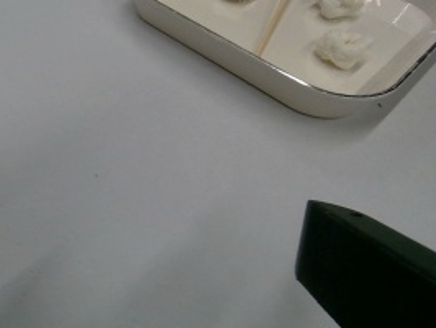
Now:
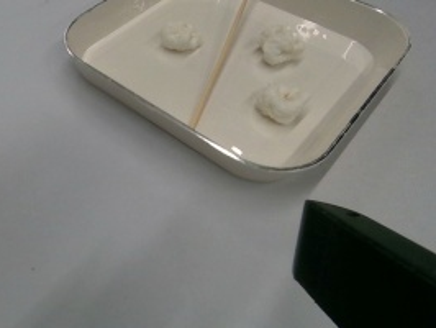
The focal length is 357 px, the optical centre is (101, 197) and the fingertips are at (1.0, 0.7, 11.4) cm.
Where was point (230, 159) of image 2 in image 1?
[298, 87]
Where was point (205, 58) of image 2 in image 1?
[263, 9]
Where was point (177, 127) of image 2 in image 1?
[243, 56]
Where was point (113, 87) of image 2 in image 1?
[178, 20]
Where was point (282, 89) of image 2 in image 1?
[344, 35]
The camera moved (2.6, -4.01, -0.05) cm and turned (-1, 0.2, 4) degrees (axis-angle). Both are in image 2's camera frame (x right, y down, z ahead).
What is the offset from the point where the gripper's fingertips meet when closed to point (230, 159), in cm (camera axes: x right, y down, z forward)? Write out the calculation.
Same point in image 1: (298, 87)
Lens distortion: small
Without the rotation = (298, 87) rotated by (1, -0.2, -4) degrees = (289, 67)
Disparity in y = 67 - 159 = -92 px
Pixels from centre = 67 - 197 = -130 px
Depth = (focal length · move down - pixels from centre · move ahead) / disparity = (357 · (-4.01) - (-130) · (-0.05)) / (-92) = (-1431.57 - 6.5) / (-92) = -1438.07 / (-92) = 15.6 cm
Right of the camera = (x - centre x) · depth / focal length = (230 - 101) · 15.6 / 357 = 5.6 cm
Down from the camera = (y - centre y) · depth / focal length = (159 - 197) · 15.6 / 357 = -1.7 cm
From the fingertips = (right, down, depth) - fingertips = (5.6, -1.7, 15.6) - (1.0, 0.7, 11.4) = (4.6, -2.4, 4.2) cm
Would the fingertips close on that exact spot? no
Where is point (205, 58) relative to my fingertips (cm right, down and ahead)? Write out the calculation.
Same point in image 1: (263, 9)
Lens distortion: small
Without the rotation = (263, 9) rotated by (1, -0.2, -4) degrees = (249, -10)
Disparity in y = -10 - 58 = -68 px
Pixels from centre = -10 - 197 = -207 px
Depth = (focal length · move down - pixels from centre · move ahead) / disparity = (357 · (-4.01) - (-207) · (-0.05)) / (-68) = (-1431.57 - 10.35) / (-68) = -1441.92 / (-68) = 21.2 cm
Right of the camera = (x - centre x) · depth / focal length = (205 - 101) · 21.2 / 357 = 6.2 cm
Down from the camera = (y - centre y) · depth / focal length = (58 - 197) · 21.2 / 357 = -8.3 cm
From the fingertips = (right, down, depth) - fingertips = (6.2, -8.3, 21.2) - (1.0, 0.7, 11.4) = (5.2, -9.0, 9.8) cm
Would the fingertips close on that exact spot? no
